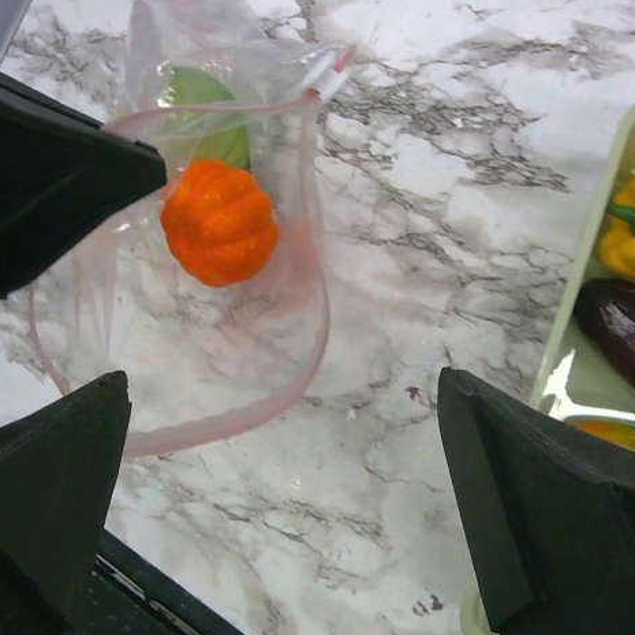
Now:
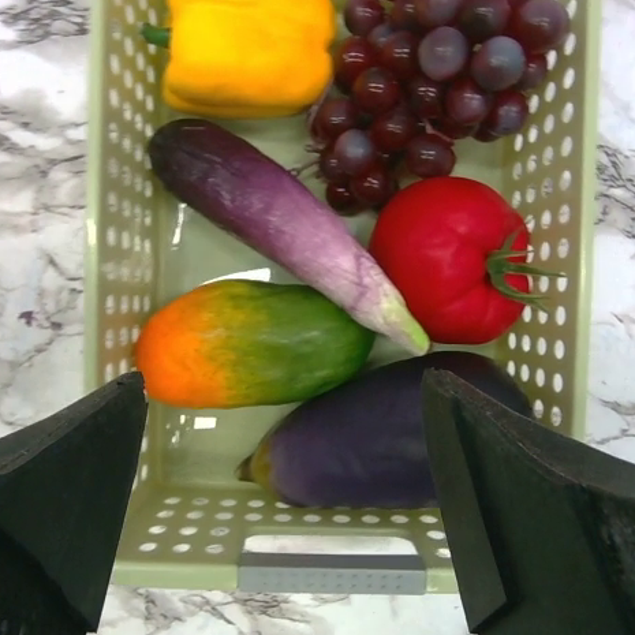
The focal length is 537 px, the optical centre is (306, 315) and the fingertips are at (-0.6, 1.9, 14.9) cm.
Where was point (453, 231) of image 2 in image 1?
out of view
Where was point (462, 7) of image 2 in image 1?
out of view
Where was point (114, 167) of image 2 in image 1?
[569, 308]
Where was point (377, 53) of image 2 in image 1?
out of view
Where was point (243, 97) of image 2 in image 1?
out of view
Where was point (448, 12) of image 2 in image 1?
out of view
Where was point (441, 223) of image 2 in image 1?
out of view
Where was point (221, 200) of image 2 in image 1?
out of view
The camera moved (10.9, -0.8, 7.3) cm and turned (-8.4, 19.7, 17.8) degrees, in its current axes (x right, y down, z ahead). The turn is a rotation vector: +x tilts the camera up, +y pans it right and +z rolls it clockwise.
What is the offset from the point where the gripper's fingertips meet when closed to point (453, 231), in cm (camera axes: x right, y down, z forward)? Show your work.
Same point in image 1: out of view, so can't triangulate
Estimated depth ≈ 23.2 cm
Right of the camera = (x - centre x) * depth / focal length = (453 - 306) * 23.2 / 537 = 6.4 cm
Down from the camera = (y - centre y) * depth / focal length = (231 - 315) * 23.2 / 537 = -3.6 cm
Offset = (right, down, depth) - fingertips = (6.4, -3.6, 23.2) - (-0.6, 1.9, 14.9) = (7.0, -5.5, 8.3) cm
Between the fingers? no
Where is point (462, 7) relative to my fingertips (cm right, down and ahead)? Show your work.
Same point in image 1: out of view, so can't triangulate
Estimated depth ≈ 22.0 cm
Right of the camera ≈ 6.5 cm
Down from the camera ≈ -12.8 cm
Offset = (right, down, depth) - fingertips = (6.5, -12.8, 22.0) - (-0.6, 1.9, 14.9) = (7.1, -14.7, 7.1) cm
Between the fingers? no
